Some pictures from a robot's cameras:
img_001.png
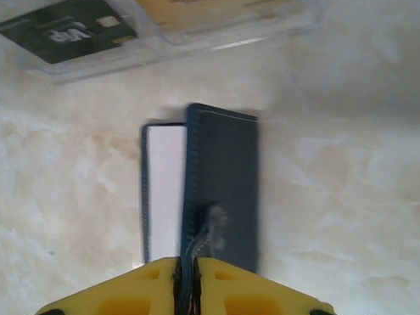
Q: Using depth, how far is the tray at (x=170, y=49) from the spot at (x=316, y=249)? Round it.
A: 6 inches.
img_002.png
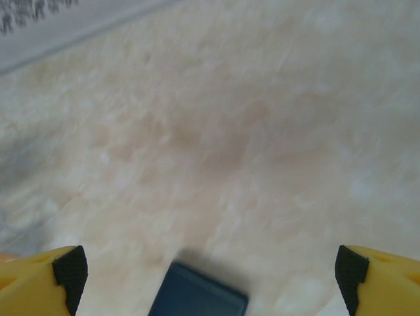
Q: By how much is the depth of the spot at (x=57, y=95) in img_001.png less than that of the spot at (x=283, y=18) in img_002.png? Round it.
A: 2 inches.
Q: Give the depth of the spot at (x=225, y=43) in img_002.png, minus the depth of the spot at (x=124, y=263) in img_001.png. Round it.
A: 3 inches.
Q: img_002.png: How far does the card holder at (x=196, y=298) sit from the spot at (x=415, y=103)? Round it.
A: 10 inches.
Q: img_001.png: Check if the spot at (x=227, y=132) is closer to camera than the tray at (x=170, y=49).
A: Yes.
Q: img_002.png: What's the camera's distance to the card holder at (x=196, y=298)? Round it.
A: 8 inches.
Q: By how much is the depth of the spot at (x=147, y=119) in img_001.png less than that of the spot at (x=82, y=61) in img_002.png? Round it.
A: 6 inches.
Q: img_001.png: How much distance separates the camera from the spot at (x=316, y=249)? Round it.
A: 8 inches.
